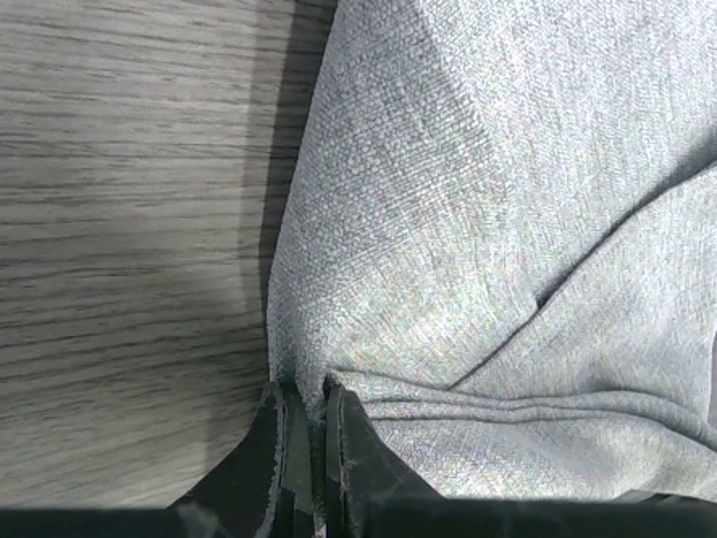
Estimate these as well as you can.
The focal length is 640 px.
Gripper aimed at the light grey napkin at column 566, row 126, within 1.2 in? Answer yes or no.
no
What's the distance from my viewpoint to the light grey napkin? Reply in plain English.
Approximately 6.9 in.
